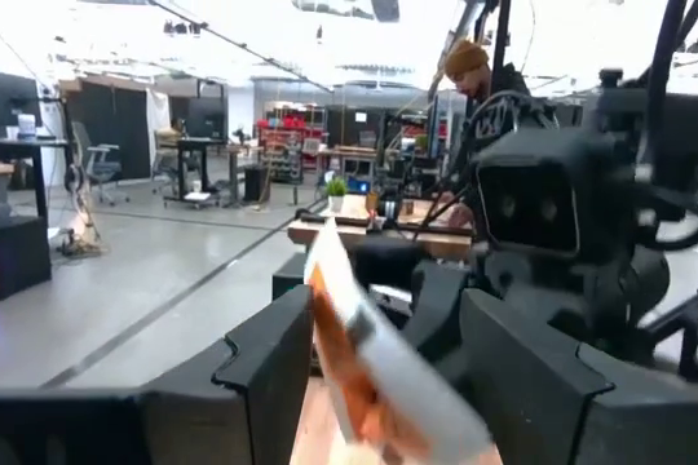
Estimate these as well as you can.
[request] whats the distance gripper tips -> the orange-white tea packet at pixel (x=402, y=412)
A rough figure will do. Answer in a sentence.
[reply] The Euclidean distance from the gripper fingertips to the orange-white tea packet at pixel (x=402, y=412) is 3 cm.
